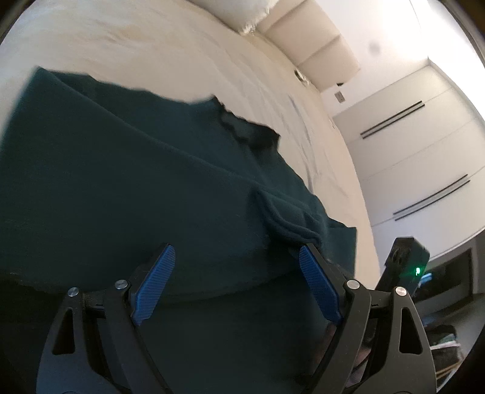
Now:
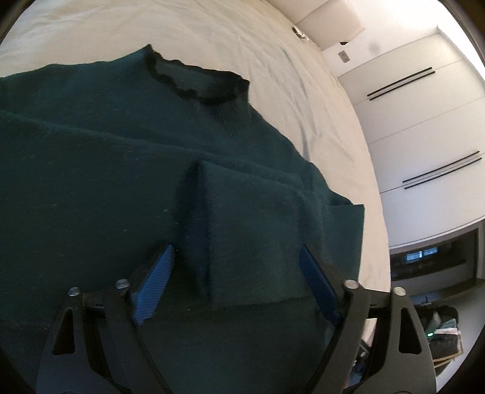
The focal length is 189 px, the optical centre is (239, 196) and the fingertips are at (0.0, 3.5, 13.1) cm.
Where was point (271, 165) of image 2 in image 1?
[290, 194]
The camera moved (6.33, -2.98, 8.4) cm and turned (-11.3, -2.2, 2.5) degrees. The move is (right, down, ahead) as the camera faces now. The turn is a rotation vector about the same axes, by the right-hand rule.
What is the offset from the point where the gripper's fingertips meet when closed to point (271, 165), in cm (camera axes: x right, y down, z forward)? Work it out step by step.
In image 1: (290, 194)
Lens distortion: too large to triangulate
Estimated depth ≈ 21.6 cm
Right of the camera ≈ 3.8 cm
Down from the camera ≈ -3.7 cm
From the fingertips = (right, down, depth) − fingertips = (3.8, -3.7, 21.6) − (0.0, 3.5, 13.1) = (3.8, -7.2, 8.5) cm
Between the fingers? no
